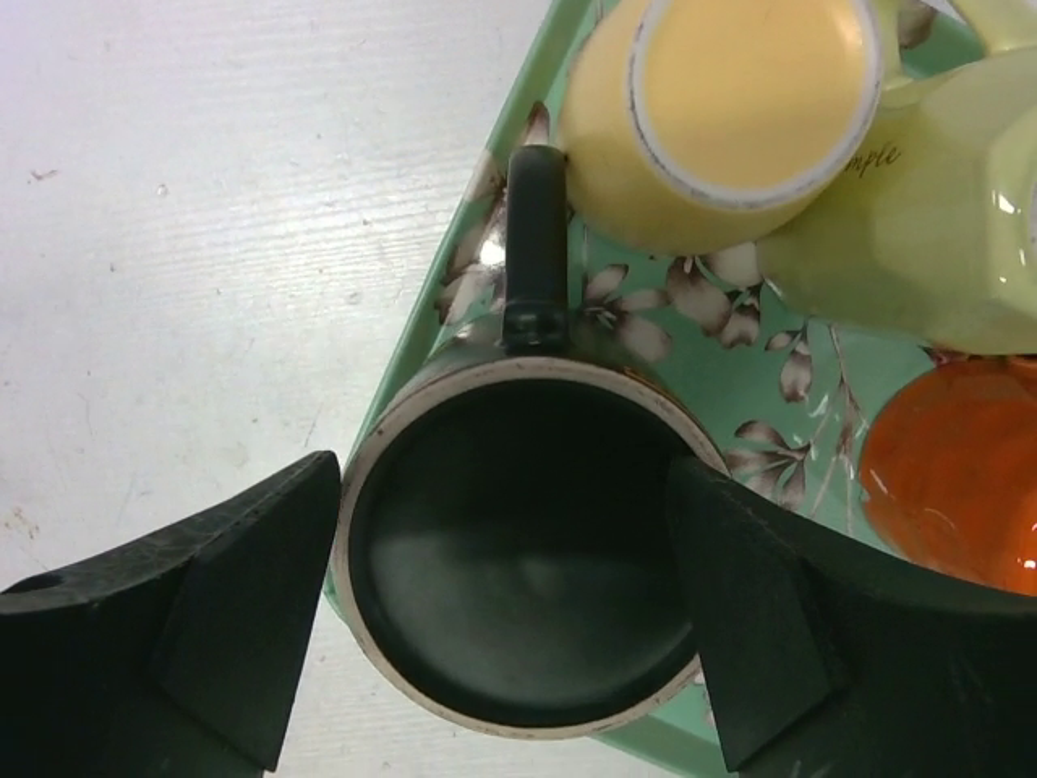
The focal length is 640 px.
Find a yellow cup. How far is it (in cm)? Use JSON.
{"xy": [729, 98], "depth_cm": 13.8}
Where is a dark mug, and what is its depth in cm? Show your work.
Location: (519, 551)
Endpoints: (496, 733), (567, 250)
Span in the image = √((567 - 496)² + (733 - 250)²) = 488 px
Real span ≈ 12.6 cm
Depth = focal length × real span / span in the image = 640 × 12.6 / 488 = 16.5 cm
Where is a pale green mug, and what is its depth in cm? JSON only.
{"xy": [956, 211], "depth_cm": 14.2}
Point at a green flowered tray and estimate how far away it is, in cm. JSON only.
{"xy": [778, 438], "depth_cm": 26.0}
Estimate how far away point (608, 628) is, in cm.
16.0
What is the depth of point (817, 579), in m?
0.078
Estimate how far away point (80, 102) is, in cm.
24.1
